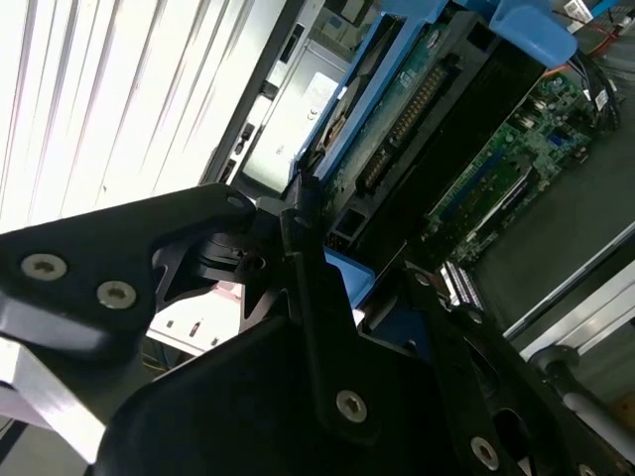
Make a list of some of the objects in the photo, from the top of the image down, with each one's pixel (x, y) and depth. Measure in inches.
black cable bundle: [594, 80], 13.9 in
corrugated white metal panel: [103, 103], 18.2 in
green circuit board: [384, 118], 5.0 in
green circuit board: [551, 132], 17.4 in

